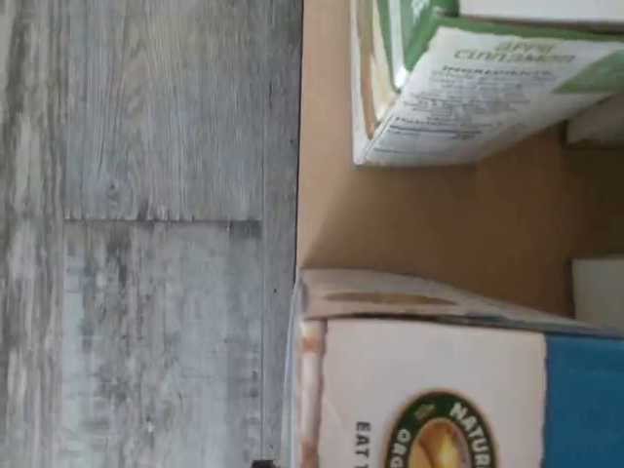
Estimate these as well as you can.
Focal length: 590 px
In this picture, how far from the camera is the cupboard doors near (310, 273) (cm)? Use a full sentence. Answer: I can't spot any cupboard doors.
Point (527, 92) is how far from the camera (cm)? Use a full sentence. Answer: The z-distance from the camera to point (527, 92) is 15.5 cm.
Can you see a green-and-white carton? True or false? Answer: True
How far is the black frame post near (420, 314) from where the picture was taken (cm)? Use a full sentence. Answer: This image doesn't seem to have a black frame post in it.
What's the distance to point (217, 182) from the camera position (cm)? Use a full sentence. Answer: The camera is separated from point (217, 182) by 39.3 cm.
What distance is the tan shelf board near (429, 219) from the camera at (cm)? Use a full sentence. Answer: Relative to the camera, the tan shelf board near (429, 219) sits at a depth of 31.0 cm.
